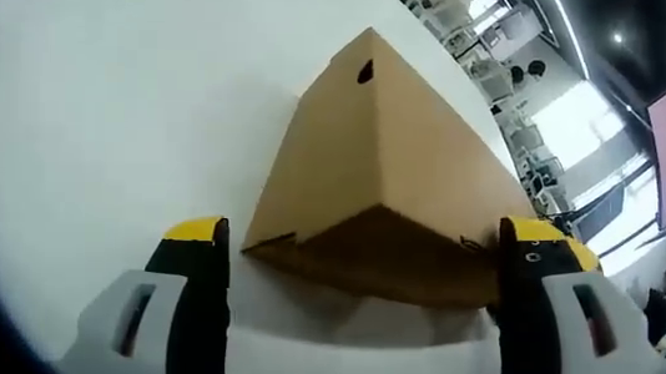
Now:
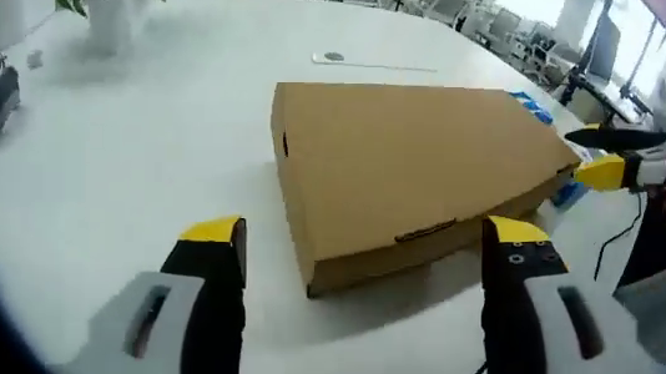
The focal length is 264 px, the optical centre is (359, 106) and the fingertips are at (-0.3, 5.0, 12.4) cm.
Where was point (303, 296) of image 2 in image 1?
[239, 247]
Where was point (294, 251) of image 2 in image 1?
[263, 195]
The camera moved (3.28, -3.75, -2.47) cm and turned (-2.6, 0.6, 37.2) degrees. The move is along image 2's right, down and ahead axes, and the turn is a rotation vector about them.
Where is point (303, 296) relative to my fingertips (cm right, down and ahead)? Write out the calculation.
Match in image 1: (239, 247)
Lens distortion: too large to triangulate
Depth by eye ≈ 15.3 cm
Right of the camera ≈ -4.1 cm
Down from the camera ≈ 13.9 cm
Offset = (right, down, depth) − fingertips = (-4.1, 13.9, 15.3) − (-0.3, 5.0, 12.4) = (-3.8, 8.9, 2.9) cm
Between the fingers? no
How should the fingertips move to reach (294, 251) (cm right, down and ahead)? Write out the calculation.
Match in image 1: (263, 195)
Lens distortion: too large to triangulate
Depth by eye ≈ 18.0 cm
Right of the camera ≈ -5.1 cm
Down from the camera ≈ 11.4 cm
Offset = (right, down, depth) − fingertips = (-5.1, 11.4, 18.0) − (-0.3, 5.0, 12.4) = (-4.8, 6.4, 5.6) cm
Between the fingers? no
